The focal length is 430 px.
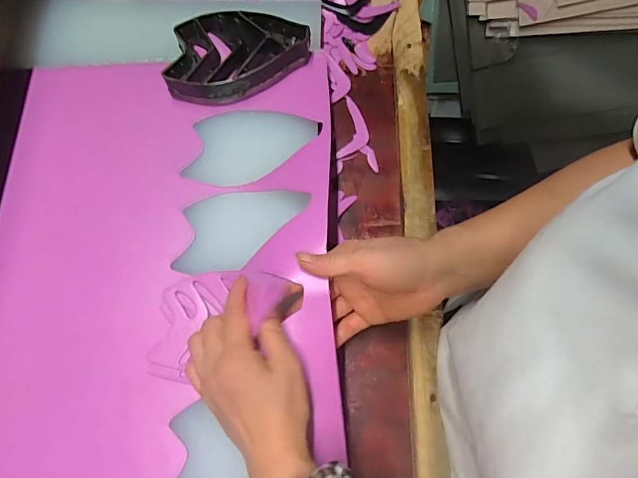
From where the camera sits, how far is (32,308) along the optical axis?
0.423 m

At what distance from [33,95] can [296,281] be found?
36.6cm

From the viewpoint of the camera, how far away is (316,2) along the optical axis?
50.3 cm

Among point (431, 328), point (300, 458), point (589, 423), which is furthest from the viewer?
point (431, 328)

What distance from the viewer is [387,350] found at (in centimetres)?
42.6

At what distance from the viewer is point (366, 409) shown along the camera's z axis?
16.00 inches

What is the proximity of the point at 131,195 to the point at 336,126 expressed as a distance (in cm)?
23.5

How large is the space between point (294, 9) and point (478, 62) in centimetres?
34.7

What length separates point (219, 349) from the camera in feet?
1.086

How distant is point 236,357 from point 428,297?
0.510 ft

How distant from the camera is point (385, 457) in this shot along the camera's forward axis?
0.398 m

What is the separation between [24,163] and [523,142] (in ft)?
2.479

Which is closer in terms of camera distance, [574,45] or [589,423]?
[589,423]

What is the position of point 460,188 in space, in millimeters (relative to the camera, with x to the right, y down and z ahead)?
(409, -147, 1257)

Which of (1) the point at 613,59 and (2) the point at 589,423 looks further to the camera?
(1) the point at 613,59

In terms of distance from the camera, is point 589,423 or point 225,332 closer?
point 589,423

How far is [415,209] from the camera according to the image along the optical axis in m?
0.441

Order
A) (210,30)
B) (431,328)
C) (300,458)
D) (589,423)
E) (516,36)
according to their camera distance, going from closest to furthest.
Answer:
(589,423), (300,458), (431,328), (210,30), (516,36)

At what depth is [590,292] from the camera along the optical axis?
0.212 meters

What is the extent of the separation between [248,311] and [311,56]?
28.9 cm

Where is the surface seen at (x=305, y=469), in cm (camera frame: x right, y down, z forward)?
(-0.9, 15.7, 29.7)

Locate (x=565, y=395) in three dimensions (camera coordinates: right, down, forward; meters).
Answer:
(0.117, 0.074, 0.209)

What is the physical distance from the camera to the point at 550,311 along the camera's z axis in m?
0.228
